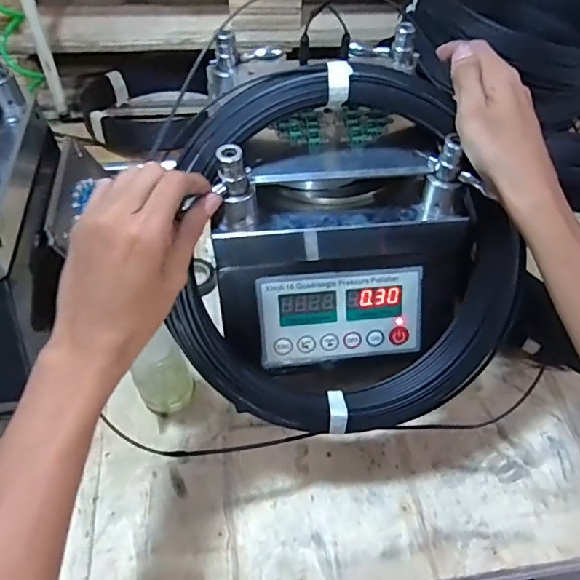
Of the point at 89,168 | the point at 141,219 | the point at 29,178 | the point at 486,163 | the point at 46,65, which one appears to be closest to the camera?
the point at 141,219

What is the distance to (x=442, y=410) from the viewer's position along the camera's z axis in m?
0.587

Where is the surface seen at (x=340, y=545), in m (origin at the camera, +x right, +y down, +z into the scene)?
(0.050, 0.250, 0.505)

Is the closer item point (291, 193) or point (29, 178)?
point (291, 193)

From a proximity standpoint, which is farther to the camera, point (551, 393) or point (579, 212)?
point (579, 212)

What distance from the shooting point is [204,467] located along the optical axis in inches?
21.68

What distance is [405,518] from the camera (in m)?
0.517

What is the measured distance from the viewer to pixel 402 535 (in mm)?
507

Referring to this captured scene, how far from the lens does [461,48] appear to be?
16.09 inches

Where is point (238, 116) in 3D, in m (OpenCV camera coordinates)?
(-0.038, -0.133, 0.403)

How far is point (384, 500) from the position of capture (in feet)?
1.733

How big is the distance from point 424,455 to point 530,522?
0.121 meters

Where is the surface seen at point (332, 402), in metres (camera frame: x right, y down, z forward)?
(0.040, 0.103, 0.473)

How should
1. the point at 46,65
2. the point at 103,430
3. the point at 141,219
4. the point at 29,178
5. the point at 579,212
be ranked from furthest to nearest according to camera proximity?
the point at 46,65
the point at 579,212
the point at 103,430
the point at 29,178
the point at 141,219

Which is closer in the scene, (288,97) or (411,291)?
(288,97)

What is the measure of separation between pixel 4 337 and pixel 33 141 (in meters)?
0.204

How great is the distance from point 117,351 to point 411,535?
1.139 feet

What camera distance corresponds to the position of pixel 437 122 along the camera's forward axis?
1.327 feet

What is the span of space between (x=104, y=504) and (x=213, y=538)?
0.380 ft

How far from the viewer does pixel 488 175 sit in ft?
1.220

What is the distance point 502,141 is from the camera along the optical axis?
0.366m

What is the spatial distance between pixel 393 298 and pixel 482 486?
229 mm

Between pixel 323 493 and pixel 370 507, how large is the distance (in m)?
0.050
